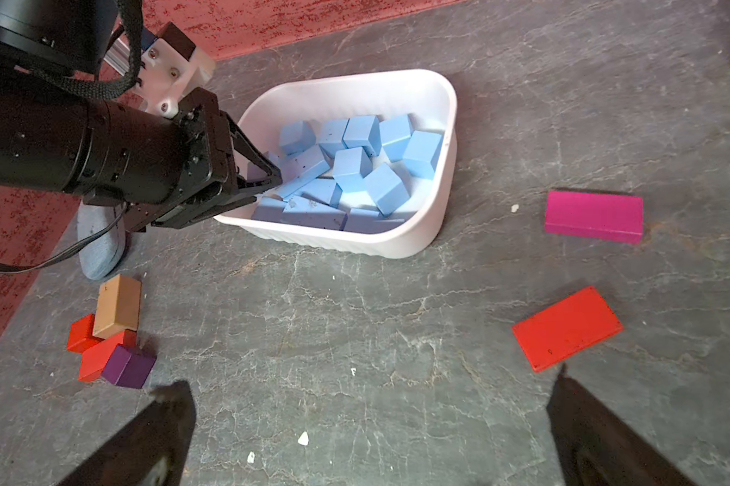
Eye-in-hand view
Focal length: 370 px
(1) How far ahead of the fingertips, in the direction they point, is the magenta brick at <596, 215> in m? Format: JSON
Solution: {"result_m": 0.170}
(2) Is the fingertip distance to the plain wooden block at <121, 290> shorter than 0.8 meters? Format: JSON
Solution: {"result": true}
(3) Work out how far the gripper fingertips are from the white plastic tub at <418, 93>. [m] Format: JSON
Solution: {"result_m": 0.298}
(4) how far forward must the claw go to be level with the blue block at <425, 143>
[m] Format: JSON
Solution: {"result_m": 0.259}
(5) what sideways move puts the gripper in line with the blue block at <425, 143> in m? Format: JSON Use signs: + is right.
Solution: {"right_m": 0.051}
